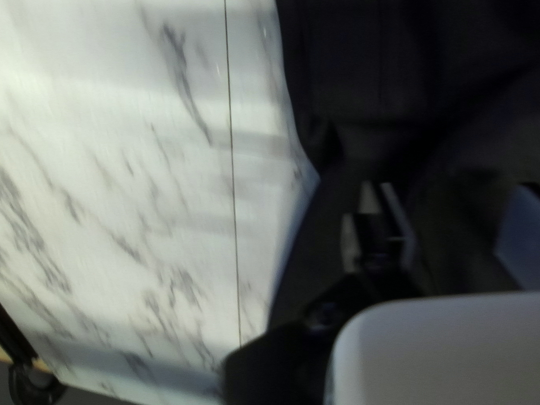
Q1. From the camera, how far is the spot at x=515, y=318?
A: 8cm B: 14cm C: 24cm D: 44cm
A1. A

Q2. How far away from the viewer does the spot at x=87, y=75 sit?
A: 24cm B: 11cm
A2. A

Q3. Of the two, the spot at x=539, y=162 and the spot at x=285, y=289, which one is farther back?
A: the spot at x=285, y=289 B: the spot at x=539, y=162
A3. A

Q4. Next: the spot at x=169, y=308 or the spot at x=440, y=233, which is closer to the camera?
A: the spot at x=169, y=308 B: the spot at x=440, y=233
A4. B

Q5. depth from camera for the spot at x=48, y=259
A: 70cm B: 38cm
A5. B

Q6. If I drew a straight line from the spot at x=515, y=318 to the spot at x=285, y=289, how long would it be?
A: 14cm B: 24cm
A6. B

